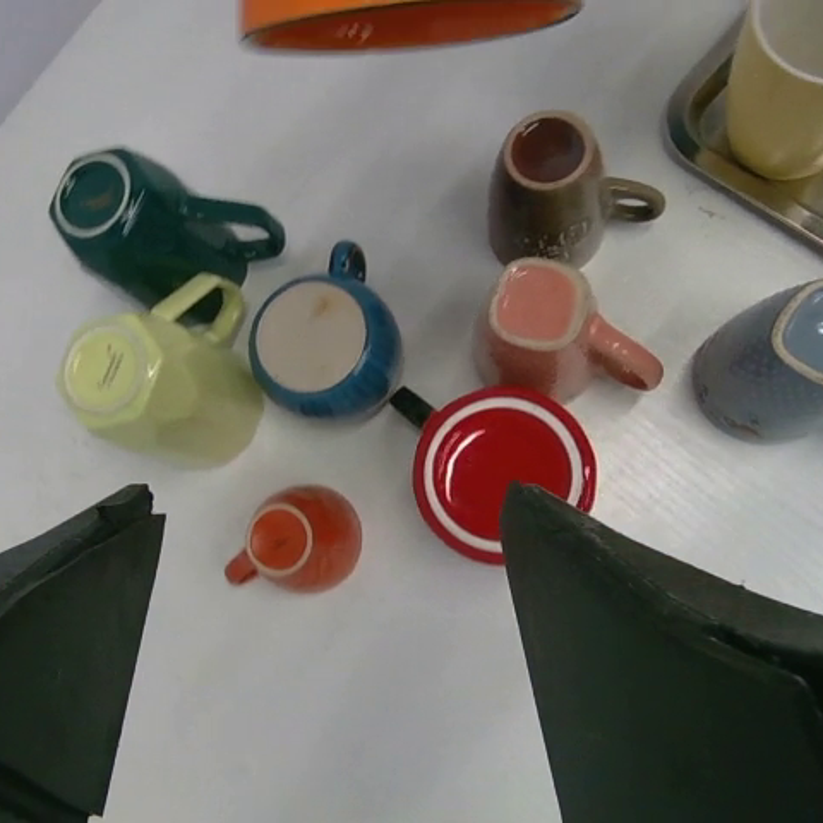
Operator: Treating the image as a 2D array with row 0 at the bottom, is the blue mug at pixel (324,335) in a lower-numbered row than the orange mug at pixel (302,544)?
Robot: no
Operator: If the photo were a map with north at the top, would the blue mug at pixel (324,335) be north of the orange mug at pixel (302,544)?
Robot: yes
